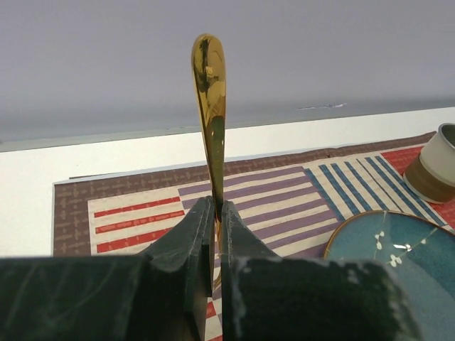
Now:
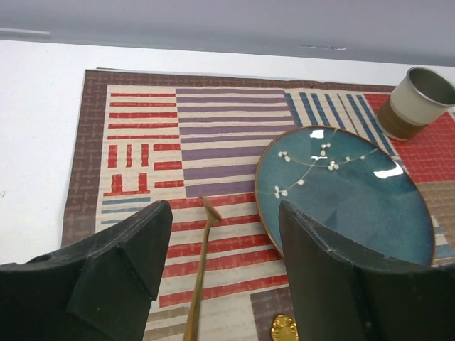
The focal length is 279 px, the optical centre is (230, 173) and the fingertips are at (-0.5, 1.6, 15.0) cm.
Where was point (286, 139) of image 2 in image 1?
[338, 241]
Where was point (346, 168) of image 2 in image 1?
[410, 260]
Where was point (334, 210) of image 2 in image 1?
[424, 330]
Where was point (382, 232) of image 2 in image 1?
out of view
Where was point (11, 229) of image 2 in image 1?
out of view
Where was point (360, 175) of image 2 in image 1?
[428, 267]
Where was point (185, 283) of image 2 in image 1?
out of view
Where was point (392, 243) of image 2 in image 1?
out of view
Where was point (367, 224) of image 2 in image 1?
out of view
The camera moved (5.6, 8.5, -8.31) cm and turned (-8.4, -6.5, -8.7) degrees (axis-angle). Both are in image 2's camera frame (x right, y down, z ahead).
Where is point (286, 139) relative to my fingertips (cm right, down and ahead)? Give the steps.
Match in image 1: (338, 241)
Lens distortion: small
Corrected for the turn = (338, 241) rotated by (8.4, 6.5, 8.7) degrees = (363, 219)
Shift in y = 219 − 139 = 80 px
Pixels from centre = 219 − 173 = 46 px
Depth = (focal length × move down − pixels from centre × move ahead) ÷ shift = (279 × 8.5 − 46 × (-8.31)) ÷ 80 = (2371.5 − (-382.26)) ÷ 80 = 2753.76 ÷ 80 = 34.4 cm
Right of the camera = (x − centre x) × depth ÷ focal length = (286 − 230) × 34.4 ÷ 279 = 6.9 cm
Down from the camera = (y − centre y) × depth ÷ focal length = (139 − 173) × 34.4 ÷ 279 = -4.2 cm
Offset = (right, down, depth) − fingertips = (6.9, -4.2, 34.4) − (-0.5, 1.6, 15.0) = (7.4, -5.8, 19.4) cm
Is that point where the fingertips would close? no
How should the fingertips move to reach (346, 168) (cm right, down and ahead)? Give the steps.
Match in image 1: (410, 260)
Lens distortion: small
Corrected for the turn = (410, 260) rotated by (8.4, 6.5, 8.7) degrees = (436, 251)
Shift in x = 436 − 346 = 90 px
Pixels from centre = 436 − 230 = 206 px
Depth = (focal length × move right − pixels from centre × move ahead) ÷ shift = (279 × 5.6 − 206 × (-8.31)) ÷ 90 = (1562.4 − (-1711.86)) ÷ 90 = 3274.26 ÷ 90 = 36.4 cm
Right of the camera = (x − centre x) × depth ÷ focal length = (346 − 230) × 36.4 ÷ 279 = 15.1 cm
Down from the camera = (y − centre y) × depth ÷ focal length = (168 − 173) × 36.4 ÷ 279 = -0.7 cm
Offset = (right, down, depth) − fingertips = (15.1, -0.7, 36.4) − (-0.5, 1.6, 15.0) = (15.6, -2.3, 21.4) cm
Is that point where the fingertips would close? no
